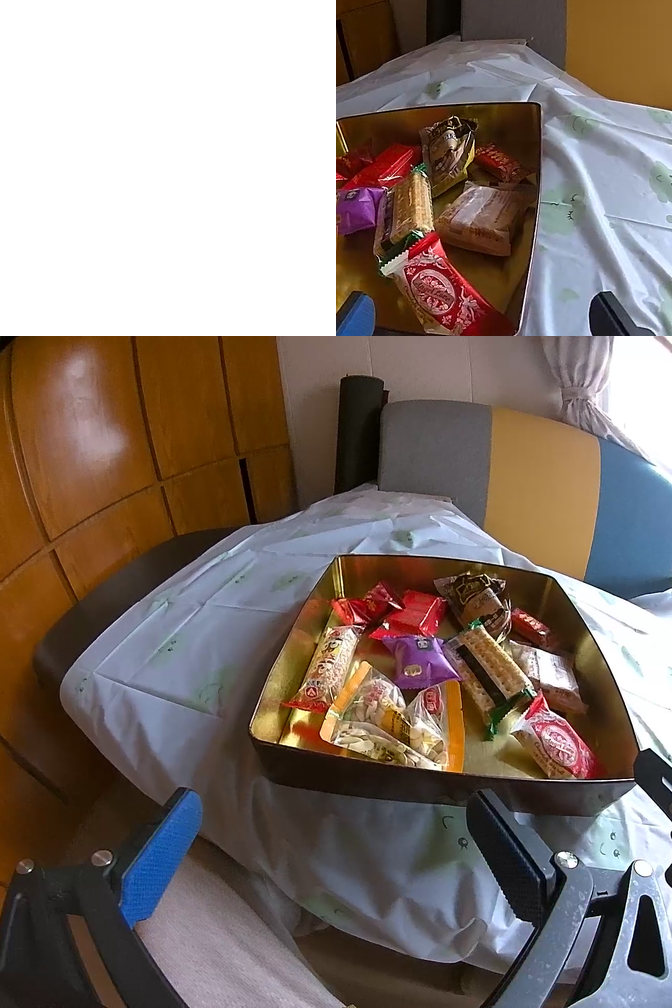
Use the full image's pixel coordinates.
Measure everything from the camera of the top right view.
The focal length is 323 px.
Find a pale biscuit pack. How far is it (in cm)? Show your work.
Location: (481, 219)
Edges: (447, 205), (521, 223)
Size in pixels = sqrt((521 - 447)^2 + (223 - 205)^2) = 76 px
Physical size ≈ 6.2 cm
Depth = focal length * physical size / size in pixels = 323 * 6.2 / 76 = 26.4 cm
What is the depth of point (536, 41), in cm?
92.8
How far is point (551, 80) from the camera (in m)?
0.607
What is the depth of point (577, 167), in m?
0.326
